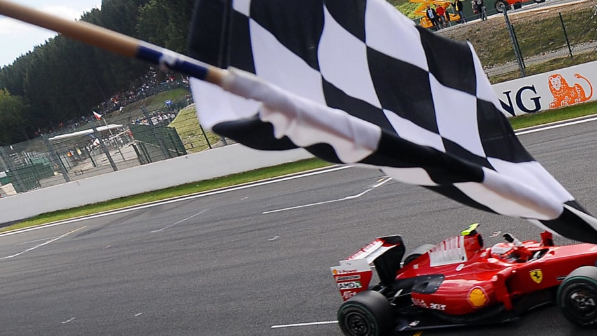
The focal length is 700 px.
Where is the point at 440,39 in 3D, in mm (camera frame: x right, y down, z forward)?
(800, -727, 3988)

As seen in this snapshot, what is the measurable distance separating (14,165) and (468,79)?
90.3 ft

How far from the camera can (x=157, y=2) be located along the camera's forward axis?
74.7 meters

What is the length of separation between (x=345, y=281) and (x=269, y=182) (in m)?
11.5

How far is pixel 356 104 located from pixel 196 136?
2285cm

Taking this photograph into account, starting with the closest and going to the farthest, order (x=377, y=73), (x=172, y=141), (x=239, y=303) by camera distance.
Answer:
1. (x=377, y=73)
2. (x=239, y=303)
3. (x=172, y=141)

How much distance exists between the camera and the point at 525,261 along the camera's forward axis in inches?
270

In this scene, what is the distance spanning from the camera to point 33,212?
27.6 m

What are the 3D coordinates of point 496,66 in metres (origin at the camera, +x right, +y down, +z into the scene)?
(6.85, -3.52, 24.46)

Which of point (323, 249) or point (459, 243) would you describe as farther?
point (323, 249)

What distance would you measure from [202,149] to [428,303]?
59.8ft

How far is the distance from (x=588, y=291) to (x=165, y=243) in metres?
10.7

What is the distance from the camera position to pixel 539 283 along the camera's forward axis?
665 cm

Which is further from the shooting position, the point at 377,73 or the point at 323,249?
the point at 323,249

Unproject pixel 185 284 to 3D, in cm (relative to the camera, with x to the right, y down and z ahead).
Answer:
(-187, 192, 1158)

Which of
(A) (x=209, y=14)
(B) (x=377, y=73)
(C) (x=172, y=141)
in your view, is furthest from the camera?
(C) (x=172, y=141)

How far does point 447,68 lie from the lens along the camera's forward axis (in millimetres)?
3943

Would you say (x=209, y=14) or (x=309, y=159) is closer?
(x=209, y=14)

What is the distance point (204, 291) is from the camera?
1086 centimetres

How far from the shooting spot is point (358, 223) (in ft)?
39.1

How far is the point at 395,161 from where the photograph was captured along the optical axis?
9.64ft

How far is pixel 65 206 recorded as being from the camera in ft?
87.2

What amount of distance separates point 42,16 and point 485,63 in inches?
996
